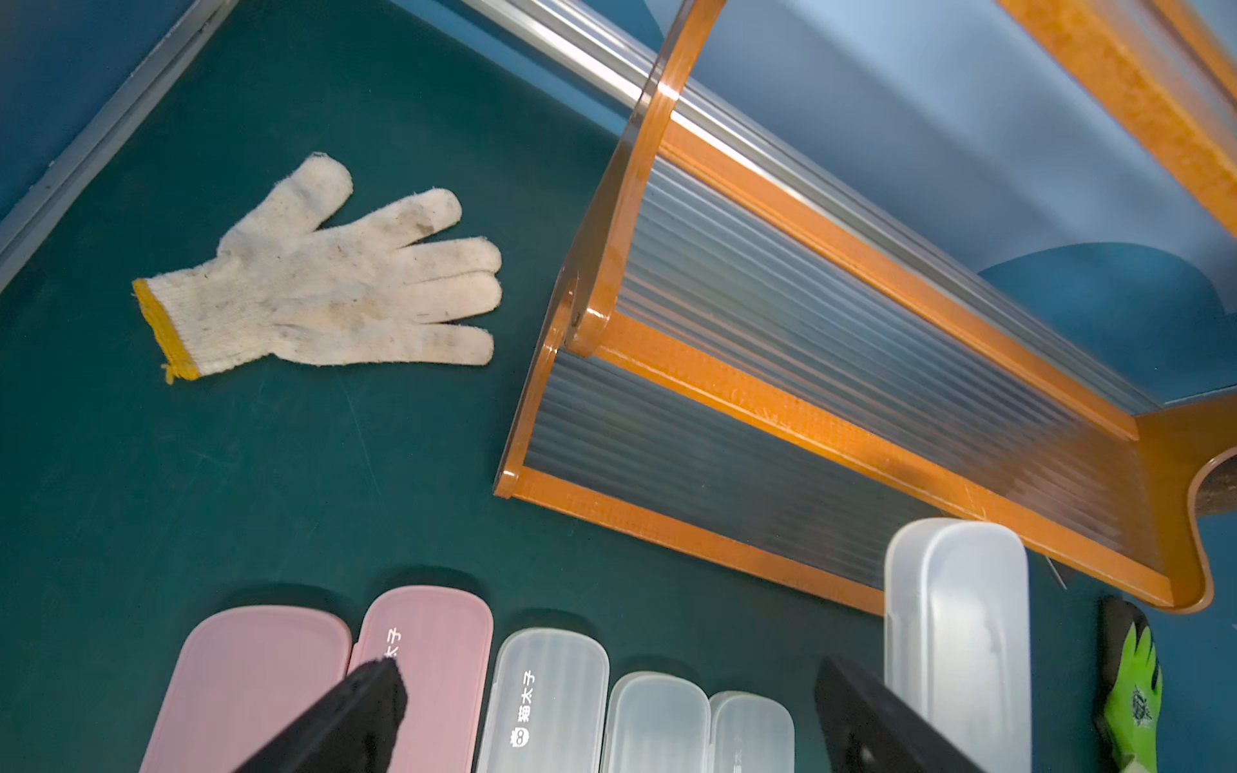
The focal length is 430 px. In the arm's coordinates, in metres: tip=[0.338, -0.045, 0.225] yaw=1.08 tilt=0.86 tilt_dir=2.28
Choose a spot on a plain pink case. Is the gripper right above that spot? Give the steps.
Plain pink case: pixel (431, 626)
Spot straight below the gripper: (486, 606)
Error right in the image ≈ -0.030 m
Error up in the image ≈ -0.009 m
Image right, in the arm's axes = (cos(yaw), sin(yaw)) = (cos(1.08), sin(1.08)) = (0.471, 0.882)
Image up, in the arm's axes = (-sin(yaw), cos(yaw)) = (-0.882, 0.471)
Move = error right × image right + error up × image up = -0.030 × (0.471, 0.882) + (-0.009) × (-0.882, 0.471) = (-0.006, -0.031) m
Goal = tip + move = (0.338, -0.045) + (-0.006, -0.031) = (0.332, -0.076) m
Length of the move = √((-0.006)² + (-0.031)²) = 0.032 m
Lined up (within 0.02 m)? 0.032 ≥ 0.02, so no
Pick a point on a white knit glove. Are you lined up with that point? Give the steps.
White knit glove: pixel (337, 296)
Spot straight below the gripper: (486, 606)
Error right in the image ≈ -0.110 m
Error up in the image ≈ 0.179 m
Image right, in the arm's axes = (cos(yaw), sin(yaw)) = (cos(1.08), sin(1.08)) = (0.471, 0.882)
Image up, in the arm's axes = (-sin(yaw), cos(yaw)) = (-0.882, 0.471)
Move = error right × image right + error up × image up = -0.110 × (0.471, 0.882) + 0.179 × (-0.882, 0.471) = (-0.210, -0.013) m
Goal = tip + move = (0.338, -0.045) + (-0.210, -0.013) = (0.128, -0.058) m
Length of the move = √((-0.210)² + (-0.013)²) = 0.210 m
Lined up (within 0.02 m)? 0.210 ≥ 0.02, so no
